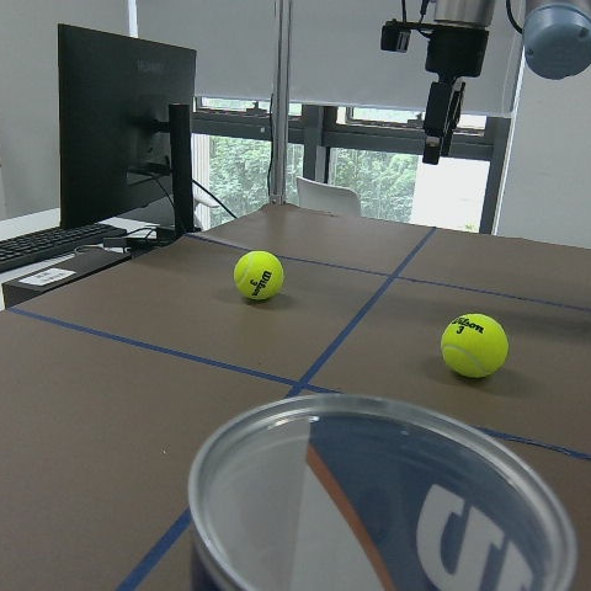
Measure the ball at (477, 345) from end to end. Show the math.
Actual span: about 6.8 cm
Edges: (441, 345), (507, 345)
Apparent span = 507 - 441 = 66 px
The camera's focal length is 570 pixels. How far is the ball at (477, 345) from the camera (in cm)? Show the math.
Depth = focal length * actual span / apparent span = 570 * 6.8 / 66 = 58.7 cm
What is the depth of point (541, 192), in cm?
225.3
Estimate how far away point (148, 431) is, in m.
0.49
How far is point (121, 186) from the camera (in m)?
1.06
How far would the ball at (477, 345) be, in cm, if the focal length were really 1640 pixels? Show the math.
Depth = focal length * actual span / apparent span = 1640 * 6.8 / 66 = 169.0 cm
